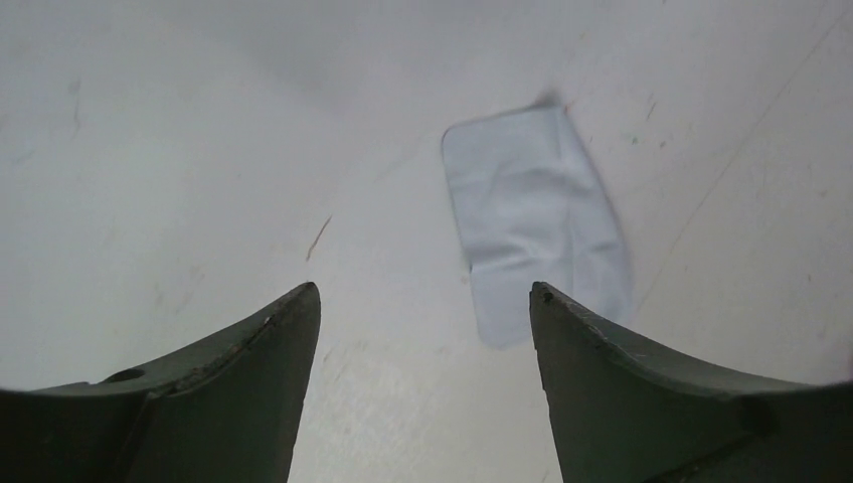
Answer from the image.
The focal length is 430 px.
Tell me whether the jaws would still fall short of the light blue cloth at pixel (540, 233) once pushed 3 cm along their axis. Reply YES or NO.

YES

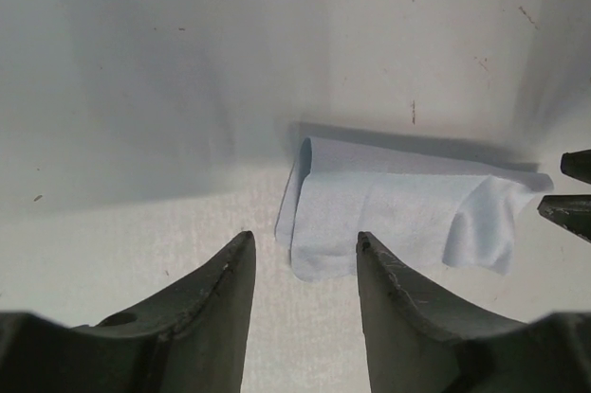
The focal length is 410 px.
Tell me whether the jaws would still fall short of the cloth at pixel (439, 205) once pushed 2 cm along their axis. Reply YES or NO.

YES

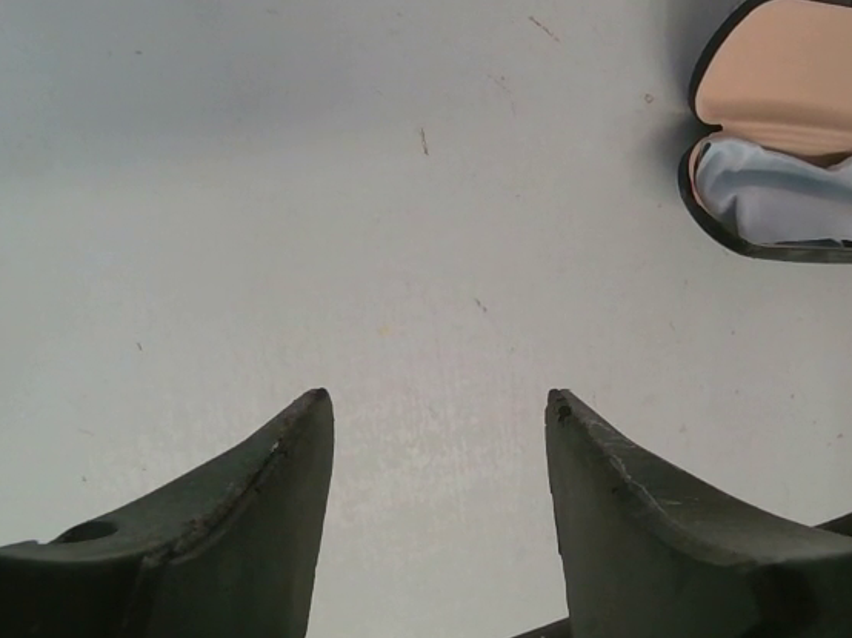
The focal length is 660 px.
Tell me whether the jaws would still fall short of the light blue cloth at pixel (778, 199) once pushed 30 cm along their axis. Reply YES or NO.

NO

